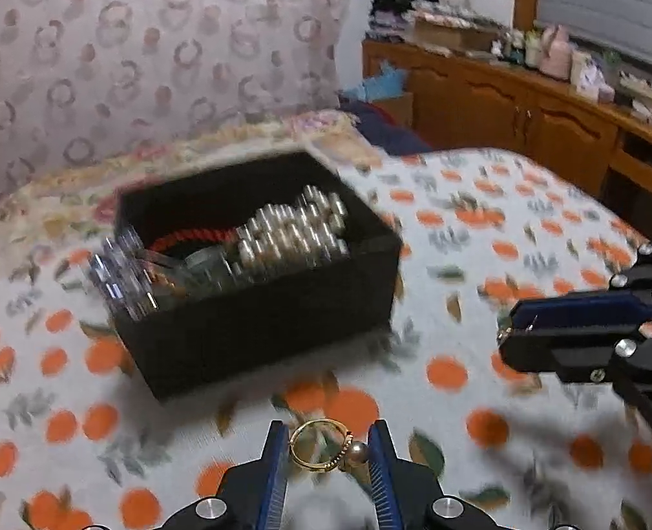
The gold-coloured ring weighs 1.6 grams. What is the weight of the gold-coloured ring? 1.6 grams
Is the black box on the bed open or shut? Open
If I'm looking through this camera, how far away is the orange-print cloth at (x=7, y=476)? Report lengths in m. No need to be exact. 0.13 metres.
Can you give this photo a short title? Gripper with a ring near a jewellery box
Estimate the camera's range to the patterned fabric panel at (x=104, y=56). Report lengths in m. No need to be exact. 1.50 metres.
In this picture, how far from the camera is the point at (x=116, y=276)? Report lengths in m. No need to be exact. 0.15 metres.
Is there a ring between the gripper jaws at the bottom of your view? Yes, a gold-coloured ring is between the jaws.
